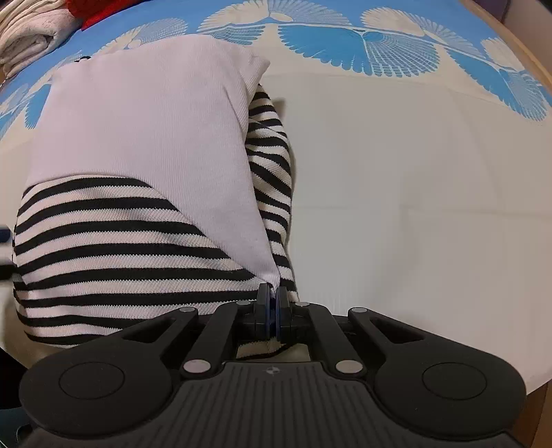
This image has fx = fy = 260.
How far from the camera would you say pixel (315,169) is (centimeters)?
About 21.2 centimeters
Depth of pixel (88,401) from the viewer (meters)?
About 0.036 meters
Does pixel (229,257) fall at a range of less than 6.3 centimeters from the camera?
No
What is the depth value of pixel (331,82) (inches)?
About 10.0 inches
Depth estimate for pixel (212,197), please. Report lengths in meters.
About 0.148 meters
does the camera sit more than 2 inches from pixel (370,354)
Yes
